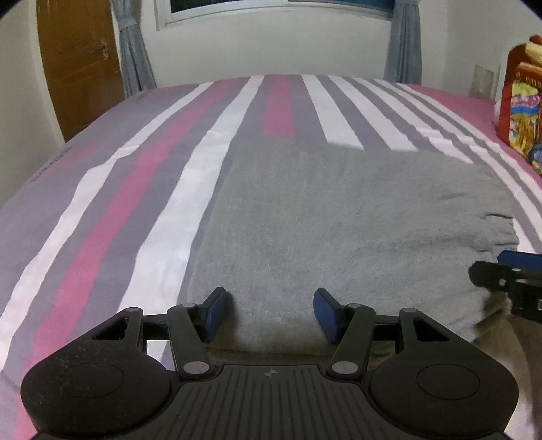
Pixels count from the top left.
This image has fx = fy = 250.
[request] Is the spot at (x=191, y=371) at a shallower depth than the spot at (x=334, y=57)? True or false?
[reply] true
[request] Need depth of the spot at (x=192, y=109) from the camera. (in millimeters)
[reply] about 581 millimeters
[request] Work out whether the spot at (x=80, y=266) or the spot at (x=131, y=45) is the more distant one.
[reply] the spot at (x=131, y=45)
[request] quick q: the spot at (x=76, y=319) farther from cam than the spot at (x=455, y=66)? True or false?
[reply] false
